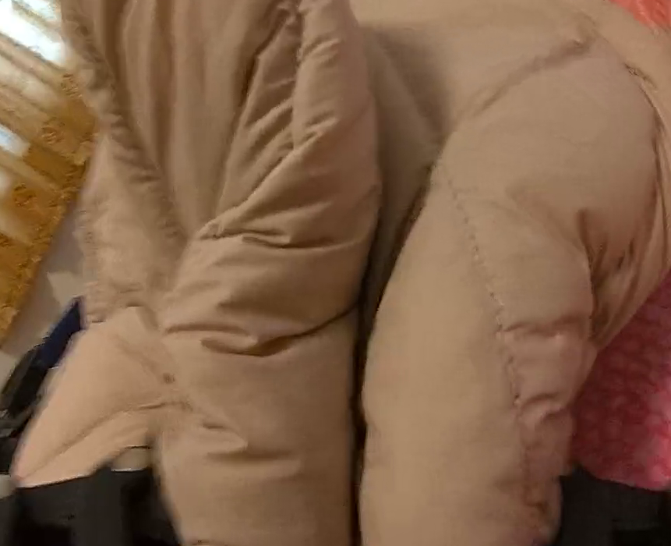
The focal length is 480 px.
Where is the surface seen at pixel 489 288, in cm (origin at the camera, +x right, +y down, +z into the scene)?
(2.2, 0.2, 6.6)

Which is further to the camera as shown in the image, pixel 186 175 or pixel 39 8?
pixel 39 8

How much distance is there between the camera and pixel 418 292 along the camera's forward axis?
7.1 cm

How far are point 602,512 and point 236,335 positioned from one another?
65mm

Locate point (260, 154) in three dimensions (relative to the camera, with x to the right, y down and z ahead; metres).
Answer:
(-0.011, -0.018, 0.071)

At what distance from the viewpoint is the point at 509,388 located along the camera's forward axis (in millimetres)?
63

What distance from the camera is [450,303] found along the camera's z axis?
2.67 inches

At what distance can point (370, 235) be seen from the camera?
0.078 metres

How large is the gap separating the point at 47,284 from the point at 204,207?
1.630 m

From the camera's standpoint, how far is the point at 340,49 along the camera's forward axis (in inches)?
2.72

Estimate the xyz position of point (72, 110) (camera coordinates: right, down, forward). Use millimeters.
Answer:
(-827, -495, 1279)

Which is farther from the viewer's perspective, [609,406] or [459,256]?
[609,406]

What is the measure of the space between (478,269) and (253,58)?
0.047 metres

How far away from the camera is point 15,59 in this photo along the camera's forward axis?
1144mm

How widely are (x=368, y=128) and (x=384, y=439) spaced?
4.8cm

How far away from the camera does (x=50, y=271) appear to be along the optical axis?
1.409 metres

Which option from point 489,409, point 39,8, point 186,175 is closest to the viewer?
point 489,409

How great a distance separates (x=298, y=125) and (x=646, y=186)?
69mm

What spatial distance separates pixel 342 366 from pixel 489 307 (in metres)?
0.025

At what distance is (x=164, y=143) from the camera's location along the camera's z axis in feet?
0.272

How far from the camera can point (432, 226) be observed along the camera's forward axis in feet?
0.239

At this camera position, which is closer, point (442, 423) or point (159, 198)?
point (442, 423)

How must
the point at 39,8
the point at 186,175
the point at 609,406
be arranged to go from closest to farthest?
the point at 186,175
the point at 609,406
the point at 39,8
